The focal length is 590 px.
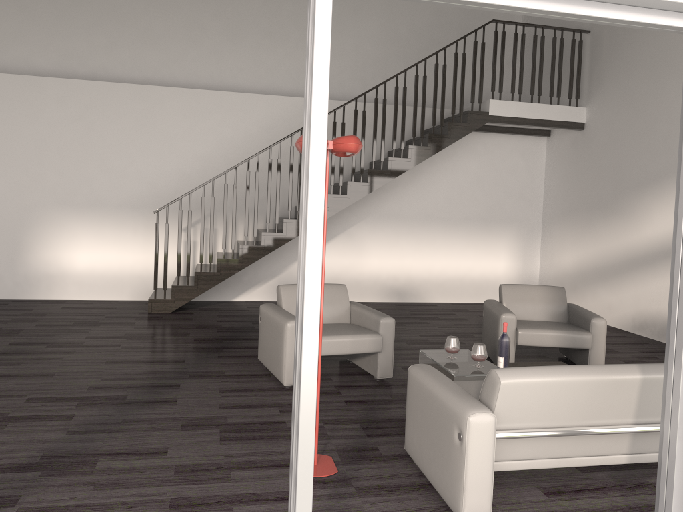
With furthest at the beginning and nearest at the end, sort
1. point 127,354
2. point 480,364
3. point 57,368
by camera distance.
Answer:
point 127,354 → point 57,368 → point 480,364

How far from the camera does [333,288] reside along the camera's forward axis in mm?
5382

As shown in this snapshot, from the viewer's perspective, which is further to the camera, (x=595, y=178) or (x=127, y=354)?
(x=595, y=178)

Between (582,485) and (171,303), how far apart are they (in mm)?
5512

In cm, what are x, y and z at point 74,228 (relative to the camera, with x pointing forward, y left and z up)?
(807, 365, 7)

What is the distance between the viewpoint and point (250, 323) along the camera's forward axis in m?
7.04

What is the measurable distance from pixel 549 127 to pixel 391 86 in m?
2.79

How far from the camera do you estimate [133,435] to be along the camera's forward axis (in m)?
3.54

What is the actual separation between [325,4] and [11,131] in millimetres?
7382

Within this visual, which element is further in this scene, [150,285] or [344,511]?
[150,285]

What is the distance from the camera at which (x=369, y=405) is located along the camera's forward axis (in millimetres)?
4275

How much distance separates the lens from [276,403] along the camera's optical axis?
13.8 feet

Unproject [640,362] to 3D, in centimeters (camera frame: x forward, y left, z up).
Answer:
(590, -298, -129)

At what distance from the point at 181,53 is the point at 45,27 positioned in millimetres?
1969

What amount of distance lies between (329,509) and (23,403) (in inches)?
96.7

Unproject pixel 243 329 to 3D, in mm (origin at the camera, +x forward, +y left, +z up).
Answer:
(6653, 1107, -1087)

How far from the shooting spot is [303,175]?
2021 mm

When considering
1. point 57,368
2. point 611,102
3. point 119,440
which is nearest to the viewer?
point 119,440

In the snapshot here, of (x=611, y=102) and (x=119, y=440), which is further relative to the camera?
(x=611, y=102)

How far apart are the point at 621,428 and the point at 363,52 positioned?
8.07m

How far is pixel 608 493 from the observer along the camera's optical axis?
3.06 m

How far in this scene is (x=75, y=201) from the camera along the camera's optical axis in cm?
806

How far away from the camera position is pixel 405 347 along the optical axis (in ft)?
20.1
